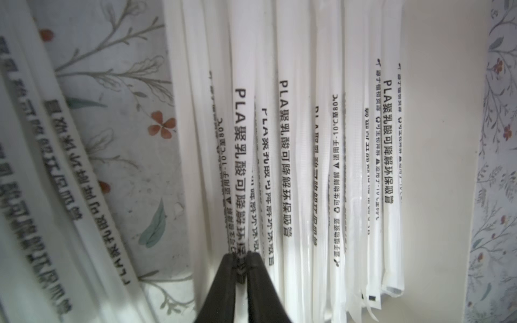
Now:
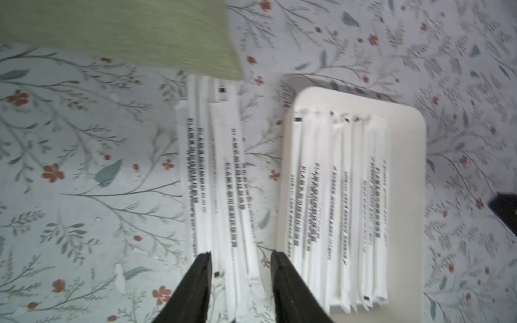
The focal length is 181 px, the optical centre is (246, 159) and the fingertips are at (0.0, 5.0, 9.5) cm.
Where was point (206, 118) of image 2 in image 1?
out of view
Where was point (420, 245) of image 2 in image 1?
[468, 205]
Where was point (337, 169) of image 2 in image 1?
[323, 93]
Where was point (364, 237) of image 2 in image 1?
[368, 211]
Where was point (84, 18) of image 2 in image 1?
out of view
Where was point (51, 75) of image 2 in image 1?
out of view
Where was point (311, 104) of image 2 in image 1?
out of view
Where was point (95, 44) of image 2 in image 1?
out of view
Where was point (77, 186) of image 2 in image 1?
out of view
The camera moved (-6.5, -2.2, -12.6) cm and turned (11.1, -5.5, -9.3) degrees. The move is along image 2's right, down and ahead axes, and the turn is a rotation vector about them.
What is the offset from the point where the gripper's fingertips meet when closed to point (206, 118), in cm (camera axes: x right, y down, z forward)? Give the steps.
In image 1: out of view, so can't triangulate
Depth by eye ~ 20.8 cm
Right of the camera ~ -4.6 cm
Down from the camera ~ -4.4 cm
Offset = (right, down, depth) - fingertips = (-4.6, -4.4, 20.8) - (0.0, 5.0, 9.5) = (-4.6, -9.4, 11.3) cm
Between the fingers? no
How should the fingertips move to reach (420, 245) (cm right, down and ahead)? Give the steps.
In image 1: (468, 205)
Lens distortion: small
With the camera's turn undone = (468, 205) rotated by (-11.1, 5.5, 9.3) degrees = (529, 303)
Parallax in x = 529 - 420 = 109 px
Pixels from centre = 529 - 246 = 283 px
Depth = (focal length * move right - pixels from centre * move ahead) / parallax = (181 * (-6.5) - 283 * (-12.6)) / 109 = (-1176.5 - (-3565.8)) / 109 = 2389.3 / 109 = 21.9 cm
Right of the camera ~ 21.3 cm
Down from the camera ~ 9.8 cm
Offset = (right, down, depth) - fingertips = (21.3, 9.8, 21.9) - (0.0, 5.0, 9.5) = (21.3, 4.8, 12.4) cm
Between the fingers? no
